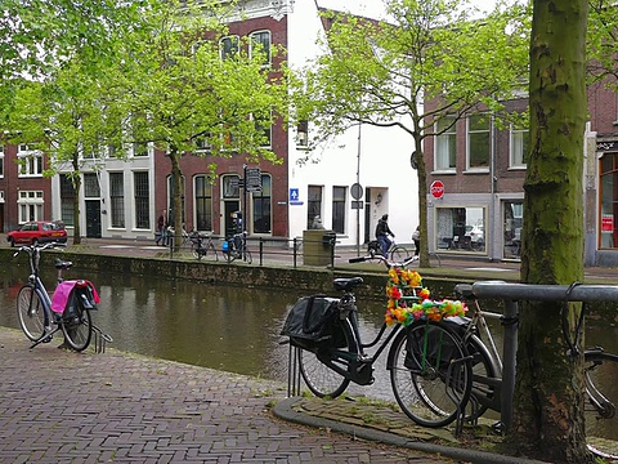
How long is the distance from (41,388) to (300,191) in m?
29.8

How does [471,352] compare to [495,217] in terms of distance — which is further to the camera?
[495,217]

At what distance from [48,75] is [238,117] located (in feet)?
48.5

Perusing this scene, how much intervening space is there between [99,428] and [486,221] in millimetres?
24055

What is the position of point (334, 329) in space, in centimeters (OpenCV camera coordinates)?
(21, 80, 628)

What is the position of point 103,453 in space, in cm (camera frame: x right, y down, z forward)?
(-139, 150, 509)

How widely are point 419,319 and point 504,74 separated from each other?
14908 millimetres

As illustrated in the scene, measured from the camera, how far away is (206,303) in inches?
706

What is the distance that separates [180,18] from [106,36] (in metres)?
15.5

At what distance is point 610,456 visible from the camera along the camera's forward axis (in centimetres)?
469

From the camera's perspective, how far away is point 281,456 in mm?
4950

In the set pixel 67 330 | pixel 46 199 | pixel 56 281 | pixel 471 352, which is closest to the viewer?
pixel 471 352

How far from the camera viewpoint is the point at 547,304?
182 inches

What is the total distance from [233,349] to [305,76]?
41.8 ft

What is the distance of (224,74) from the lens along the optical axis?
26.5m

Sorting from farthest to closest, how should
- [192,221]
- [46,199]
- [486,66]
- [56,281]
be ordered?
[46,199] > [192,221] > [56,281] > [486,66]

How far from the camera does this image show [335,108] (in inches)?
851

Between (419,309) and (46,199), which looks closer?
(419,309)

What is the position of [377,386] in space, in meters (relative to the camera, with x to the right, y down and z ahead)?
(0.79, 1.77, 8.76)

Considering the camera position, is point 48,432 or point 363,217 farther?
point 363,217

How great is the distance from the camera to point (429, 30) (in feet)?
66.5

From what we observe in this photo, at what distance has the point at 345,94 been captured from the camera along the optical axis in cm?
2101

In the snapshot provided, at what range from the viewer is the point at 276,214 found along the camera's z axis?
3672 cm
